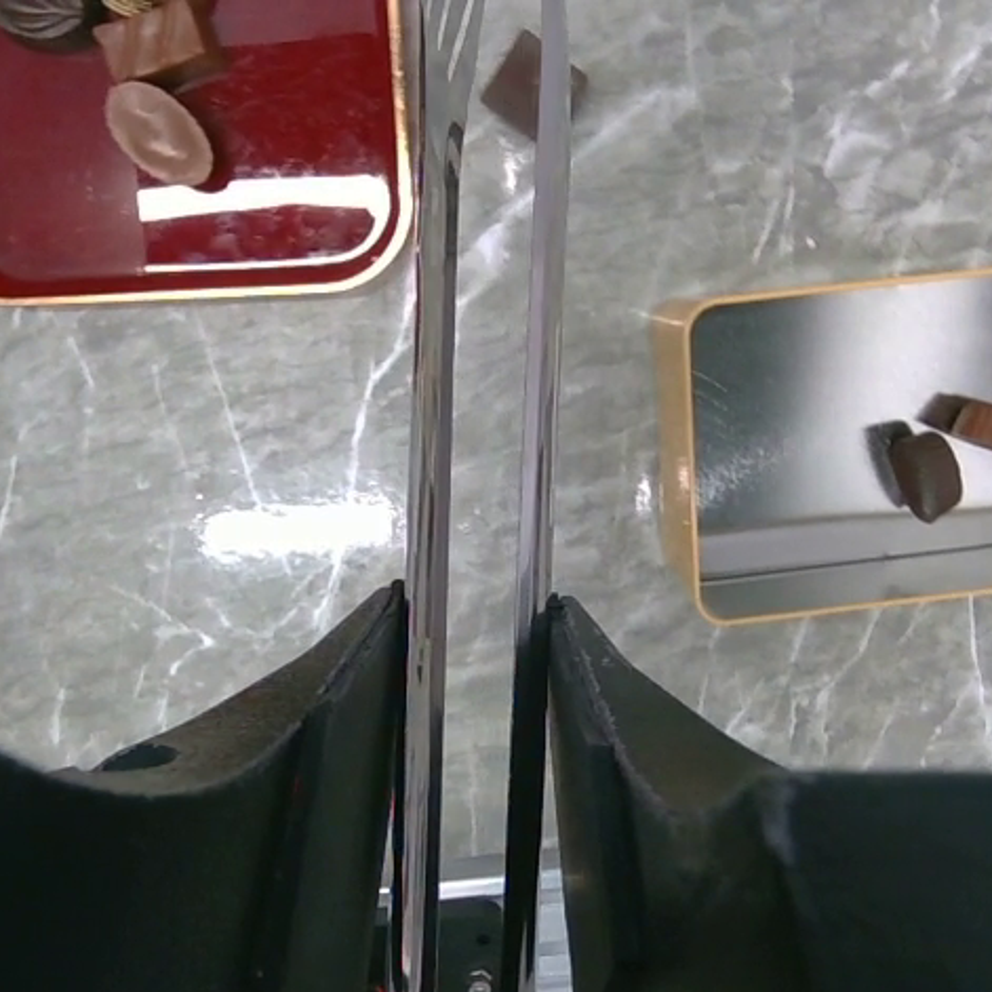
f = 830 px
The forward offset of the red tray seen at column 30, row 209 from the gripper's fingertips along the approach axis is 184mm.
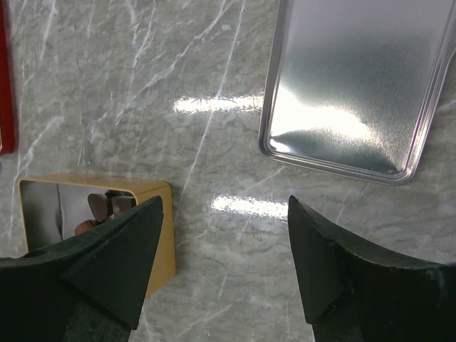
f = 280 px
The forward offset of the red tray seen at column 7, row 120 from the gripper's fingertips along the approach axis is 222mm.
